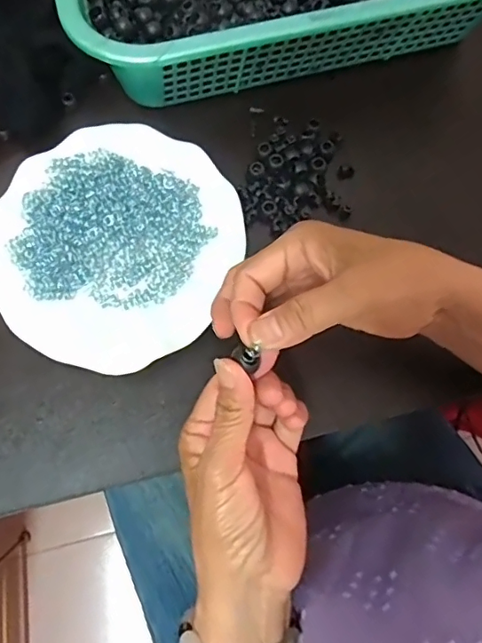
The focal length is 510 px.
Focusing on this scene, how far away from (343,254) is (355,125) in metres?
0.392

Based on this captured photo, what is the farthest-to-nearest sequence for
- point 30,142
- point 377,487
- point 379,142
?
point 379,142 → point 377,487 → point 30,142

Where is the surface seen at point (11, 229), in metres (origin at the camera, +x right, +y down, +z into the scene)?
(-0.169, -0.068, 0.359)

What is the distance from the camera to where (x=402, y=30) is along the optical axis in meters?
0.392

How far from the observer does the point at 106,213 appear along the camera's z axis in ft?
1.219

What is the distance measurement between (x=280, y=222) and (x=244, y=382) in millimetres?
163

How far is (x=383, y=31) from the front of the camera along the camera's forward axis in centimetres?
38.6

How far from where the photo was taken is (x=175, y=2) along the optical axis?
1.209 feet

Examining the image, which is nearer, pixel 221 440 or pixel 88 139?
pixel 221 440

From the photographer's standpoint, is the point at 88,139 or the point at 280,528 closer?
the point at 280,528

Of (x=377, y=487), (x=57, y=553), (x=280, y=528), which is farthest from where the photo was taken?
(x=57, y=553)

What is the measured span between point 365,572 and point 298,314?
0.155 meters

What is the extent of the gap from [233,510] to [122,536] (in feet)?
0.967

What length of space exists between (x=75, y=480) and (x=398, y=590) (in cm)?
19.9

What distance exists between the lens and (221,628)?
0.280 meters

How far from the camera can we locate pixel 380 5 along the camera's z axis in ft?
1.120

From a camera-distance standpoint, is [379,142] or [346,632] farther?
[379,142]

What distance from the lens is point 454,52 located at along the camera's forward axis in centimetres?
49.4

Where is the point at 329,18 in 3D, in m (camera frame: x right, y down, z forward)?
(0.062, -0.211, 0.330)

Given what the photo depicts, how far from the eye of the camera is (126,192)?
37.5 cm

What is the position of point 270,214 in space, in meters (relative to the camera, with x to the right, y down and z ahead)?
(0.022, -0.086, 0.394)

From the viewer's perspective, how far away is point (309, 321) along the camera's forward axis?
26.9 cm

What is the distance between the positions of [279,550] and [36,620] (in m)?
0.905
